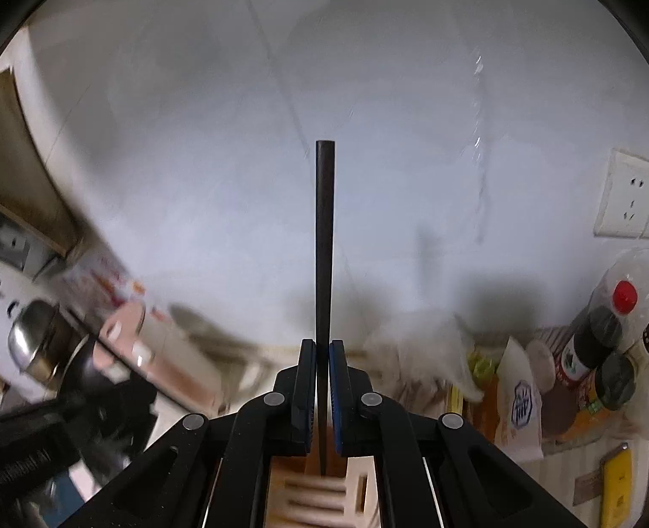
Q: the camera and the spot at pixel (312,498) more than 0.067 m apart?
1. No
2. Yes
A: 2
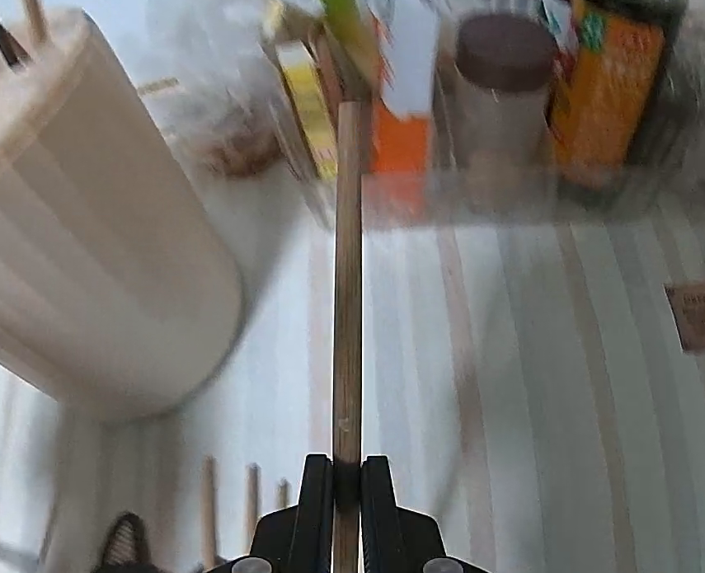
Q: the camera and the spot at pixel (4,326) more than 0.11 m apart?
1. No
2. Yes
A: 2
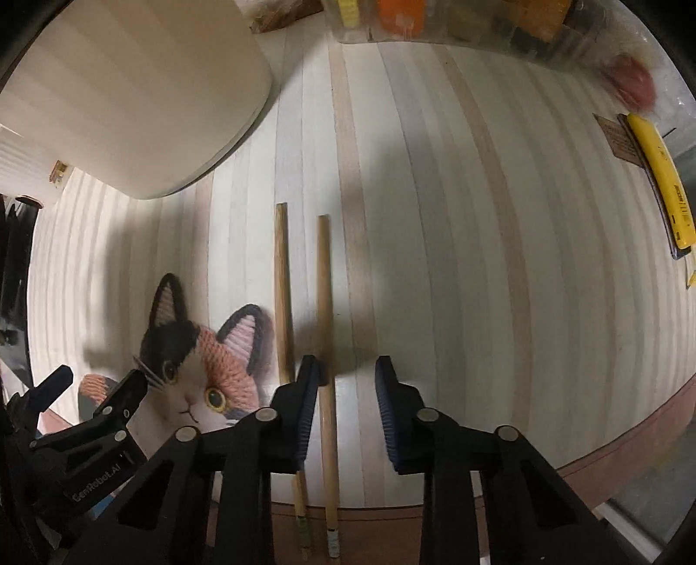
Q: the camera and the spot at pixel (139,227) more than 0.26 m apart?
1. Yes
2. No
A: 2
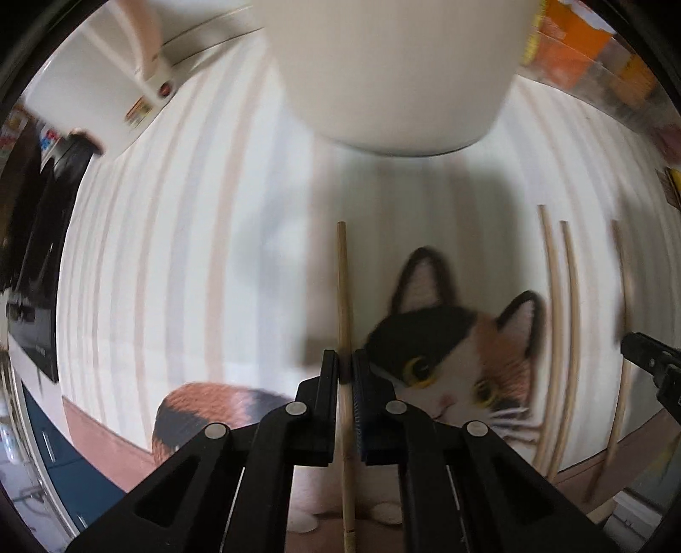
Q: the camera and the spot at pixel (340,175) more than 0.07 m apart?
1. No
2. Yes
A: 2
